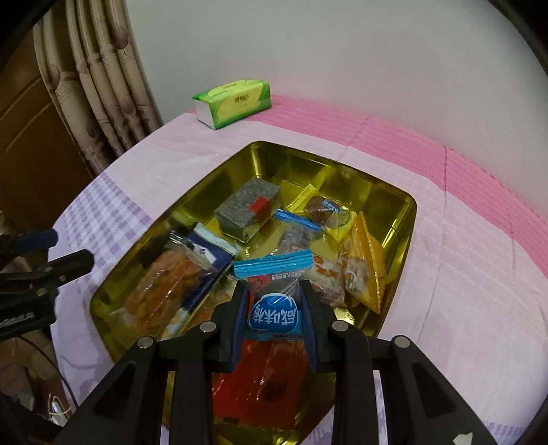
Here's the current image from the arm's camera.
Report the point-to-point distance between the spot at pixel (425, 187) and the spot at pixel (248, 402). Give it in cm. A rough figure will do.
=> approximately 30 cm
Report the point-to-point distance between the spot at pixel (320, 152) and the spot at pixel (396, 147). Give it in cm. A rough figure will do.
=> approximately 13 cm
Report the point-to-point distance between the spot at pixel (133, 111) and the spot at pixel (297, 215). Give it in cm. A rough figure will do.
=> approximately 101 cm
